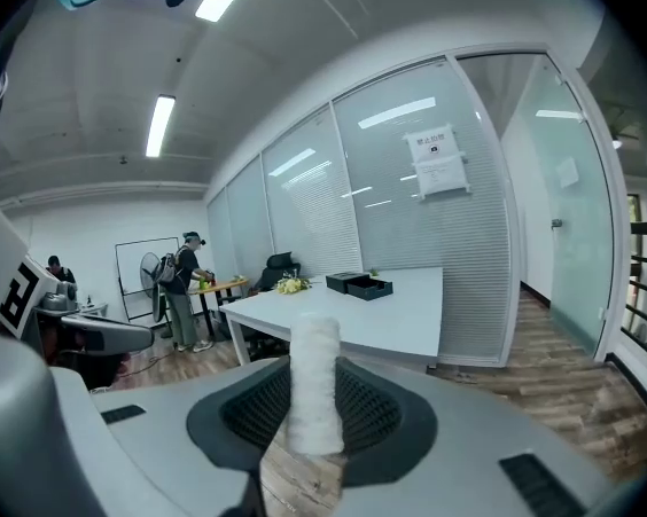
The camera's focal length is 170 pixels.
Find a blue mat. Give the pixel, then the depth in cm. No blue mat in view, so I can't say.
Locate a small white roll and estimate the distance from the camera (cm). (314, 378), 9 cm
